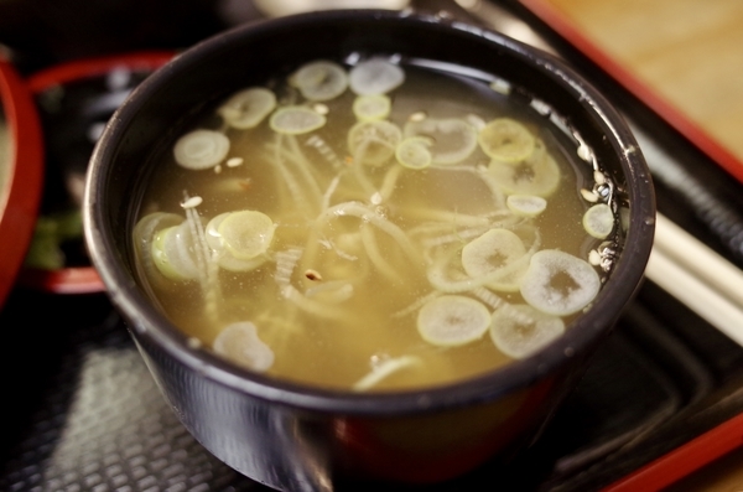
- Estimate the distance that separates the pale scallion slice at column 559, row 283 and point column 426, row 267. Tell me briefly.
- Just about 2.8 centimetres.
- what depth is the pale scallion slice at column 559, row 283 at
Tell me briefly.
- About 21.2 centimetres.
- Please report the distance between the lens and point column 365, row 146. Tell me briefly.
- Close to 25.0 centimetres.
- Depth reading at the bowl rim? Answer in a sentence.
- The camera is 17.0 centimetres from the bowl rim.
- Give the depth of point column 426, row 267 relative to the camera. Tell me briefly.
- Estimated at 22.0 centimetres.
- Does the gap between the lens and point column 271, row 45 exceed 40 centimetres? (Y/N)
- N
